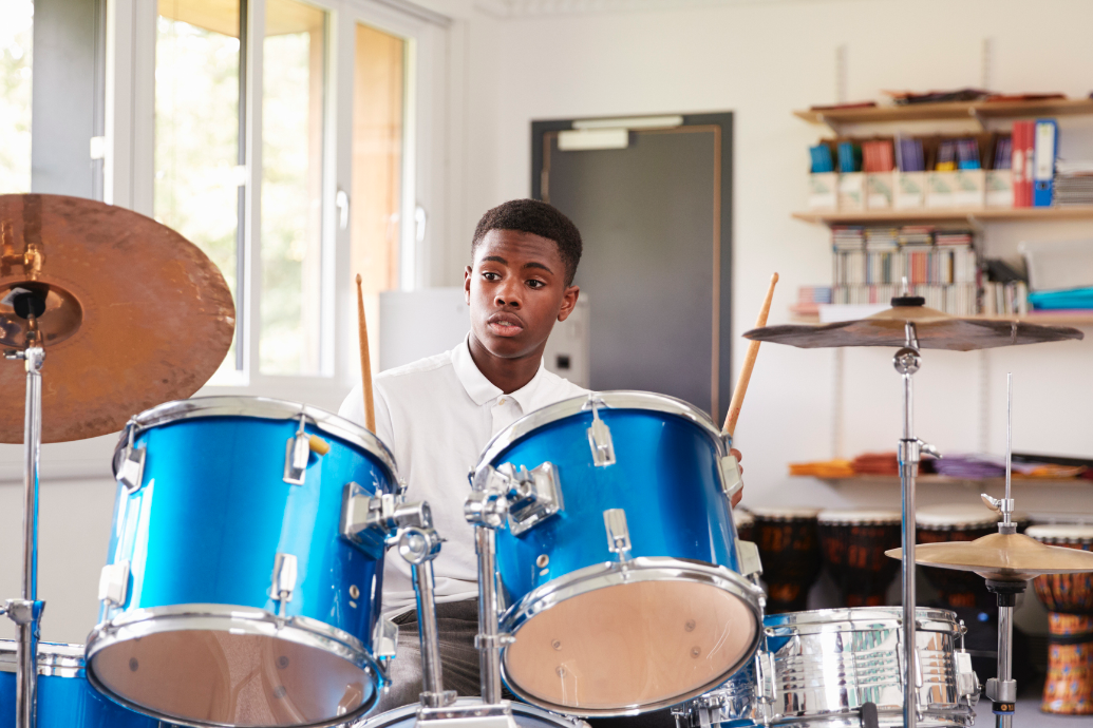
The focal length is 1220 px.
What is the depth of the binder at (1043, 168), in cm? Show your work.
Endpoints: (1046, 118), (1043, 207)
Physical size ≈ 31.0 cm
Apparent size = √((1046 − 1043)² + (207 − 118)²) = 89 px
Depth = focal length × physical size / apparent size = 1220 × 31.0 / 89 = 424.9 cm
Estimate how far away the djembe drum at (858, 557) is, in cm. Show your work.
Endpoints: (857, 510), (857, 606)
Physical size ≈ 33.7 cm
Apparent size = 606 − 510 = 96 px
Depth = focal length × physical size / apparent size = 1220 × 33.7 / 96 = 428.3 cm
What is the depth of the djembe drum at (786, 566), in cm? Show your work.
Endpoints: (783, 508), (791, 610)
Physical size ≈ 37.3 cm
Apparent size = √((791 − 783)² + (610 − 508)²) = 102 px
Depth = focal length × physical size / apparent size = 1220 × 37.3 / 102 = 446.1 cm
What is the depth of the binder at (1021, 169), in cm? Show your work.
Endpoints: (1023, 120), (1021, 207)
Physical size ≈ 30.4 cm
Apparent size = √((1023 − 1021)² + (207 − 120)²) = 87 px
Depth = focal length × physical size / apparent size = 1220 × 30.4 / 87 = 426.3 cm
